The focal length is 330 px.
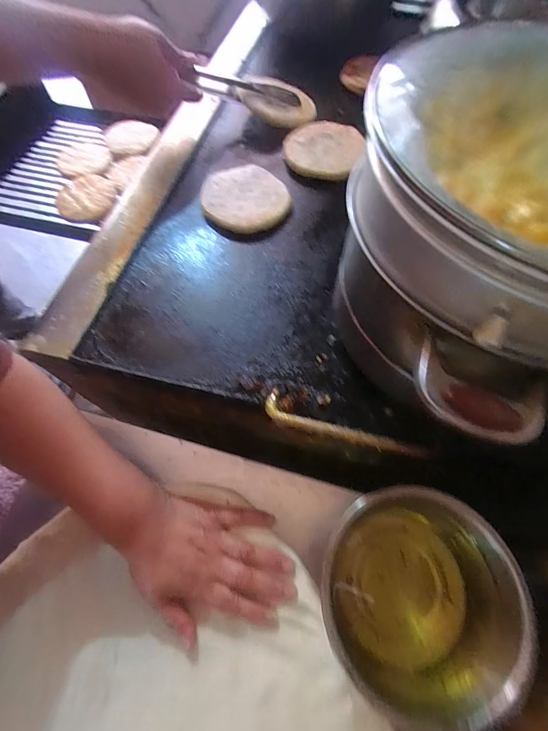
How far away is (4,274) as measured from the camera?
1.646 m

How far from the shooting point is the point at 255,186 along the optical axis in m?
0.450

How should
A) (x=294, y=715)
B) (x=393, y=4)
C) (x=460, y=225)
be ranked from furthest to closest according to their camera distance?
(x=393, y=4), (x=294, y=715), (x=460, y=225)

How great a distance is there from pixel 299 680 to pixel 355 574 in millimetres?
104

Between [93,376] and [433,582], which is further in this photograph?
[93,376]

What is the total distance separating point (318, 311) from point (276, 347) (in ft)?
0.226

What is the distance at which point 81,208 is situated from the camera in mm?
644

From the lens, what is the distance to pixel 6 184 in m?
0.706

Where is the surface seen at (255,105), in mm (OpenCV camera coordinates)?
(-29, -407, 521)

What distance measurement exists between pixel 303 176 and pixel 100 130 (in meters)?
0.624

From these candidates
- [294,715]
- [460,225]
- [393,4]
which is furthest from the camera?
[393,4]

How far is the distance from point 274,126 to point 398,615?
0.655 m

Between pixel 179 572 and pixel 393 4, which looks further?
pixel 393 4

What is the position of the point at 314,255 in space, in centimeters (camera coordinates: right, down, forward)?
(5.0, -13.7, 41.7)

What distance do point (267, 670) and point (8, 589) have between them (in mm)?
267

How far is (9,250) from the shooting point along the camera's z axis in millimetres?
1661

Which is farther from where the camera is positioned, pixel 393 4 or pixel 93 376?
pixel 393 4

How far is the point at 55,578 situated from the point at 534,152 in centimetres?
53.1

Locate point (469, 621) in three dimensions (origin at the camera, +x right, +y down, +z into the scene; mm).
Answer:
(182, 238, 310)

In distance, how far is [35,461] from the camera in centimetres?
29.2

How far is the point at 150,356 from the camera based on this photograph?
1.146ft

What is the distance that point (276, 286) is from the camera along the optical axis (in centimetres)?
39.1

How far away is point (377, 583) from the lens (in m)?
0.329
